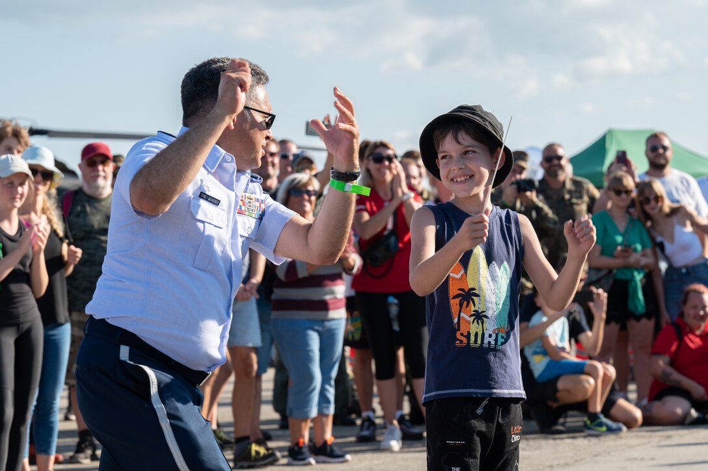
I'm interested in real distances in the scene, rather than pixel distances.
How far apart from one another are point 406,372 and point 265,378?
189 inches

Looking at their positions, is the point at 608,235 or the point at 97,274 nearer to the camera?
the point at 97,274

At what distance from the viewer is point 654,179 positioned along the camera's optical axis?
363 inches

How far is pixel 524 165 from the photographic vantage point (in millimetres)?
9062

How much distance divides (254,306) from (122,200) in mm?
4026

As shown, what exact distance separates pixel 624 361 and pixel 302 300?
3.96 metres

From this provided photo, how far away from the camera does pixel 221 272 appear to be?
3.02 meters

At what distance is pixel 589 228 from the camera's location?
3574mm

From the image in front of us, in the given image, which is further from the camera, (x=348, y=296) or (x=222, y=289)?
(x=348, y=296)

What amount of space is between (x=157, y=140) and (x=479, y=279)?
1.39 m

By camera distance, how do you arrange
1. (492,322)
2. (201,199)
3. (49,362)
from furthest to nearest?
1. (49,362)
2. (492,322)
3. (201,199)

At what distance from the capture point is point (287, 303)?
682cm

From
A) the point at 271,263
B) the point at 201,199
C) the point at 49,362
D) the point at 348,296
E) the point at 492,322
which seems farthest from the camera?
the point at 348,296

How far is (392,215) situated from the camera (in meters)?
7.55

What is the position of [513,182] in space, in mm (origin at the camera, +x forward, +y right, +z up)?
(8320, 1409, 470)

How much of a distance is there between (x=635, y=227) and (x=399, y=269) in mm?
2999

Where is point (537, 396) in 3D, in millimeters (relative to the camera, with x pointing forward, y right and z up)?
(7918, 1549, -1357)

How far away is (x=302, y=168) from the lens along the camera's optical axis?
28.6 ft

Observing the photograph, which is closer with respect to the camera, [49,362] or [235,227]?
[235,227]

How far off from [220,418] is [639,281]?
428 cm

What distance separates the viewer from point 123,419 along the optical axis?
282cm

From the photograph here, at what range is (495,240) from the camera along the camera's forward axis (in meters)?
3.78

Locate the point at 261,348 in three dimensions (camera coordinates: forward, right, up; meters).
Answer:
(7.56, -0.75, -0.91)
